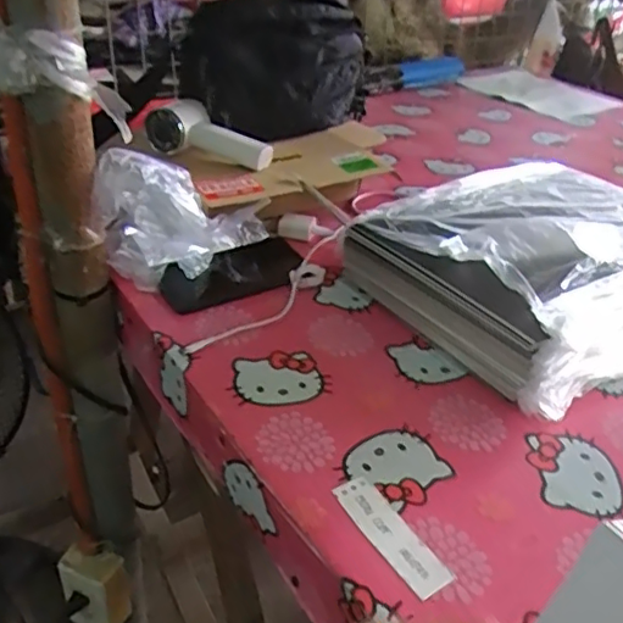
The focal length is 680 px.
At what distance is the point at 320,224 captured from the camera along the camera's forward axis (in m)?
0.84

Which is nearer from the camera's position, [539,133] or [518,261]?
[518,261]

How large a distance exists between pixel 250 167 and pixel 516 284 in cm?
40.2

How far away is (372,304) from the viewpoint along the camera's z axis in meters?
0.74

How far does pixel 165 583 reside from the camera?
1.23 metres

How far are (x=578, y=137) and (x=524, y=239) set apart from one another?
711mm

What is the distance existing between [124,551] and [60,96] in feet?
2.02

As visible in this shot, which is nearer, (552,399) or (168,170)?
(552,399)

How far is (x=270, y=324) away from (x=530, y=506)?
309 mm

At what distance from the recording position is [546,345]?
1.856ft

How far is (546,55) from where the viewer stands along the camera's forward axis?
5.430ft

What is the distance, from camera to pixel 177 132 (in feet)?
2.75

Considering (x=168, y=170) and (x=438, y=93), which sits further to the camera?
(x=438, y=93)

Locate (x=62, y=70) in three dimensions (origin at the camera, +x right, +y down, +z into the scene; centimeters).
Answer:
(-21.4, -20.8, 58.9)

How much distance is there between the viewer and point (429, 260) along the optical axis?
685 millimetres

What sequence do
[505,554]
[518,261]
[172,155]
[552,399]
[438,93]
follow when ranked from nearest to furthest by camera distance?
[505,554], [552,399], [518,261], [172,155], [438,93]

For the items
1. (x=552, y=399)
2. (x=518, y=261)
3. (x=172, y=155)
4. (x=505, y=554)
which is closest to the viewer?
(x=505, y=554)

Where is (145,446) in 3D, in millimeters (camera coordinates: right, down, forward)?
(-339, 277, 1405)

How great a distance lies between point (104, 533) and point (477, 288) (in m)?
0.60

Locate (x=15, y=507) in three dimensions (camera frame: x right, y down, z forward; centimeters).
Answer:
(-62.6, 41.5, 146.0)

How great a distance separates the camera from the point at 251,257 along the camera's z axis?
0.83m

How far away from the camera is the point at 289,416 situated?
588 mm

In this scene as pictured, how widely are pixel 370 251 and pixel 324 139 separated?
29.5 cm
